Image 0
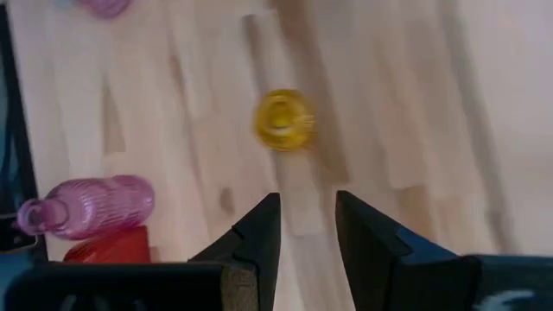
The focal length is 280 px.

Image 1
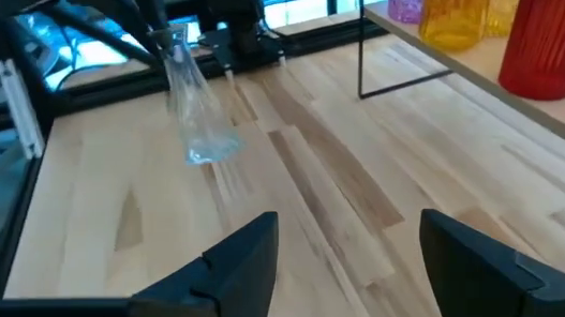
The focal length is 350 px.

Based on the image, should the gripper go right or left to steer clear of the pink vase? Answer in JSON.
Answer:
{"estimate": "left"}
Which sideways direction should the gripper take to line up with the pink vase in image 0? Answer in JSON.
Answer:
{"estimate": "left"}
